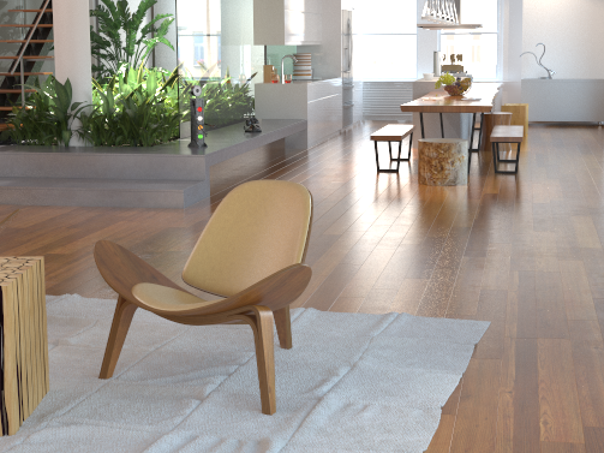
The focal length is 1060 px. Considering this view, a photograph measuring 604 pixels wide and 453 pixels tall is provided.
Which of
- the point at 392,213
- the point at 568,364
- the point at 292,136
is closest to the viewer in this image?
the point at 568,364

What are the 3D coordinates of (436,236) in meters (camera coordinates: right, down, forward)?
(0.92, 0.06, 7.22)

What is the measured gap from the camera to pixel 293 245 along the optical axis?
4.20m

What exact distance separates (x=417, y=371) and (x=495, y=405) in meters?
0.44

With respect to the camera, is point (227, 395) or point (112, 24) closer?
point (227, 395)

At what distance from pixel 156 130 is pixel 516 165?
141 inches

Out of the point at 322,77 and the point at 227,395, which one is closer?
the point at 227,395

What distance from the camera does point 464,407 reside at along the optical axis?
3.83 m

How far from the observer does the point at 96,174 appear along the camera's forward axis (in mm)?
9282

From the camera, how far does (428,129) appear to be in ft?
43.2

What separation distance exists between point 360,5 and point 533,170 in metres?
7.10

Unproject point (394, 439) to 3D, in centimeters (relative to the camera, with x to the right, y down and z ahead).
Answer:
(31, 70, 353)

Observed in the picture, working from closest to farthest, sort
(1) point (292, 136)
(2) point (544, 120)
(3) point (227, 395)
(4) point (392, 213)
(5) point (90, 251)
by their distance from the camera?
(3) point (227, 395), (5) point (90, 251), (4) point (392, 213), (1) point (292, 136), (2) point (544, 120)

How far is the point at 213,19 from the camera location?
37.8 ft

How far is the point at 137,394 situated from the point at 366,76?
48.0 ft

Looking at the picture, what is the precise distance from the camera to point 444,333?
15.7ft

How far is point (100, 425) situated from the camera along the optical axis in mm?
3669

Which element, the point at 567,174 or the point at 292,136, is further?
the point at 292,136

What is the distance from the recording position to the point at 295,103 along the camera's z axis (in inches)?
521

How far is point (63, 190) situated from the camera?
873 centimetres

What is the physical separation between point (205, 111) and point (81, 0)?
80.6 inches

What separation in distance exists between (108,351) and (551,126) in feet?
43.6

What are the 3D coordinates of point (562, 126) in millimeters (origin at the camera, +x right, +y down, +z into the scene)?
(4062, -1554, 16434)
